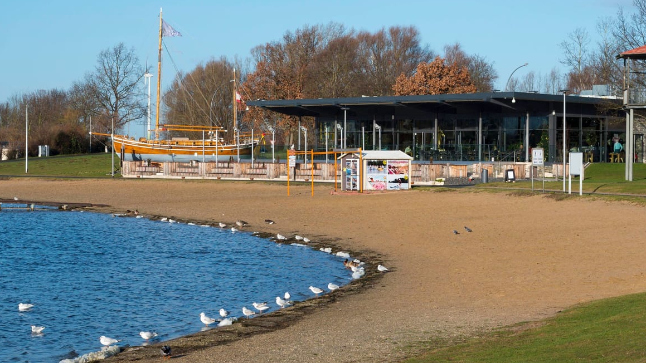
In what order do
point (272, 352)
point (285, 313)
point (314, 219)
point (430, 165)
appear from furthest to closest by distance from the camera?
point (430, 165) → point (314, 219) → point (285, 313) → point (272, 352)

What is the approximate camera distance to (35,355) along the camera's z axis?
645 inches

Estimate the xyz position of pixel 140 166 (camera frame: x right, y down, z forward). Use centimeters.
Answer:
(-1555, -131, 7561)

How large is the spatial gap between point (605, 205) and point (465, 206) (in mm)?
6743

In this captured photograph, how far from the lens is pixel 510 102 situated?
64584 millimetres

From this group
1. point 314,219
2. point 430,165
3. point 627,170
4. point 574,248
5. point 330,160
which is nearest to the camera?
point 574,248

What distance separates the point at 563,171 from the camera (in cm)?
4451

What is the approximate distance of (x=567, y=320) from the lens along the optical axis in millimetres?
16044

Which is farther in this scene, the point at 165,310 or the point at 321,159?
the point at 321,159

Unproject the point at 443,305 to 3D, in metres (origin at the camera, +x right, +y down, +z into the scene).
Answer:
(2.57, 2.64, 19.05)

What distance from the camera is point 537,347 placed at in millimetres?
13634

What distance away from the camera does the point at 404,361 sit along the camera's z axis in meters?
13.8

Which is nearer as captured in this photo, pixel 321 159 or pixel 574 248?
pixel 574 248

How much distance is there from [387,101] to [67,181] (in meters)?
27.3

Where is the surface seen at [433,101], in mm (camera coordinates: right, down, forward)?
(8195, -5985, 66023)

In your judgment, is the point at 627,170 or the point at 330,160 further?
the point at 330,160

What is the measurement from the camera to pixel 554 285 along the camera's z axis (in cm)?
2109

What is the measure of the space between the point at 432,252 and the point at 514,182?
2565 centimetres

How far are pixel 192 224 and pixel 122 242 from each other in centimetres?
727

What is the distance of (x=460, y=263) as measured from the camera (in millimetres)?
25652

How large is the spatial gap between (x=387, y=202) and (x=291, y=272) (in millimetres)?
19430

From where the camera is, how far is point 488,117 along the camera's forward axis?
6805 centimetres

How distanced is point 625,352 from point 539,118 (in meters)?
55.8
